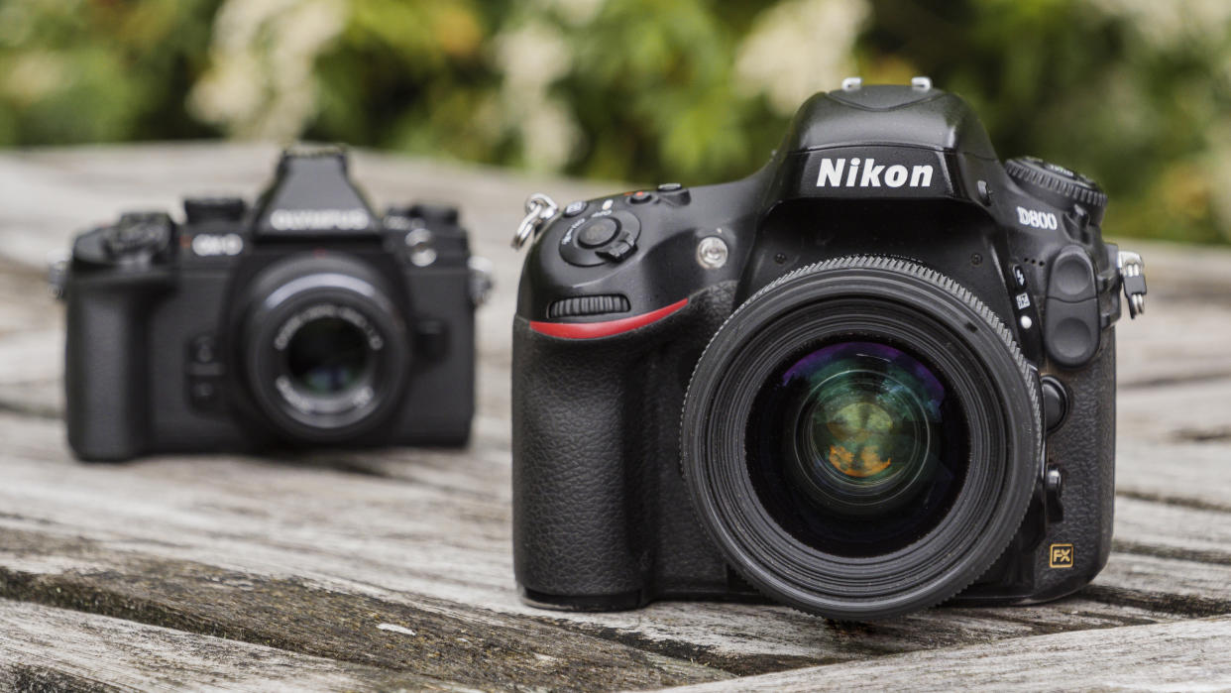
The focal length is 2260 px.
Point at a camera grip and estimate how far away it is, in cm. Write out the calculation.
Position in the image: (571, 467)
Edge pixels: (566, 341), (576, 595)
Span in the image = √((576 - 566)² + (595 - 341)²) = 254 px
Physical span ≈ 6.3 cm
Distance = focal length × physical span / span in the image = 2260 × 6.3 / 254 = 56.1 cm
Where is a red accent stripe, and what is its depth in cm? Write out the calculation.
Position in the image: (606, 325)
Edge pixels: (530, 329), (687, 304)
Span in the image = √((687 - 530)² + (329 - 304)²) = 159 px
Physical span ≈ 3.8 cm
Distance = focal length × physical span / span in the image = 2260 × 3.8 / 159 = 54.0 cm
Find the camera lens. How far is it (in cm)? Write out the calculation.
Position in the image: (860, 438)
Edge pixels: (749, 581), (974, 295)
Span in the image = √((974 - 749)² + (581 - 295)²) = 364 px
Physical span ≈ 8.3 cm
Distance = focal length × physical span / span in the image = 2260 × 8.3 / 364 = 51.5 cm
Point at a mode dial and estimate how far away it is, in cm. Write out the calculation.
Position in the image: (1059, 186)
Edge pixels: (1006, 162), (1105, 207)
Span in the image = √((1105 - 1006)² + (207 - 162)²) = 109 px
Physical span ≈ 2.7 cm
Distance = focal length × physical span / span in the image = 2260 × 2.7 / 109 = 56.0 cm
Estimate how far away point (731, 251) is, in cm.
55.3
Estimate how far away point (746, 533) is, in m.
0.516
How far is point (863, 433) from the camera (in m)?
0.529
